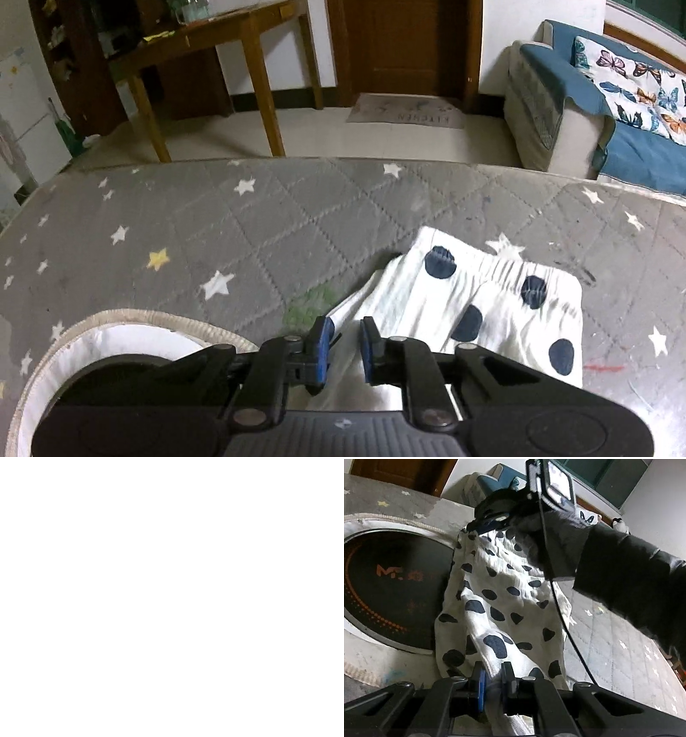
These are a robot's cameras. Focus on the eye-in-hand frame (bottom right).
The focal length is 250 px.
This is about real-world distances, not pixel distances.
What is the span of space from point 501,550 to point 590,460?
335.3 centimetres

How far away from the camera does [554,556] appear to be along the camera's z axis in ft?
1.058

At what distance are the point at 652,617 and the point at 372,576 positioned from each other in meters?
0.337

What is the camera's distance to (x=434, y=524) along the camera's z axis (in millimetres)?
434

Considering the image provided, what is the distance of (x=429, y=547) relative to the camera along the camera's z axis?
370 millimetres

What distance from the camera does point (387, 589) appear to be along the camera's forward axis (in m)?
0.256

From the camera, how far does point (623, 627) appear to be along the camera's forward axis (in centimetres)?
54.9

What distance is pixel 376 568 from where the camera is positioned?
271 mm

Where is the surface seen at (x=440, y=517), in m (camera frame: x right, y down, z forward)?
(-0.148, -0.165, 0.477)

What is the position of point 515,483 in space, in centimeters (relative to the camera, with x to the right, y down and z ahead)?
(1.8, -100.7, 207.6)

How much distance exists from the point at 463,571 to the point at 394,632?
142 mm

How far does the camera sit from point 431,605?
27.8 centimetres

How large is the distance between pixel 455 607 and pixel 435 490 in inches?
83.85

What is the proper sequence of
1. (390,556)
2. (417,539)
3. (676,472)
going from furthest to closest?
1. (676,472)
2. (417,539)
3. (390,556)

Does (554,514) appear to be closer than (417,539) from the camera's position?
Yes

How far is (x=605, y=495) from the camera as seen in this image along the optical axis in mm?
3480

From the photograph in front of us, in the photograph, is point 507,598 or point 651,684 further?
point 651,684

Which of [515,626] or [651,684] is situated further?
[651,684]

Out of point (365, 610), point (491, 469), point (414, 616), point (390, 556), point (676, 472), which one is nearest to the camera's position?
point (365, 610)

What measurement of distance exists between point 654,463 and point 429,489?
342.5cm

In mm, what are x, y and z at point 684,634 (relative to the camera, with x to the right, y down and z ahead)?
(203, 41, 248)

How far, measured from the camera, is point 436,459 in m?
2.047

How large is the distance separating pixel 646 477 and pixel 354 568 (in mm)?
4275
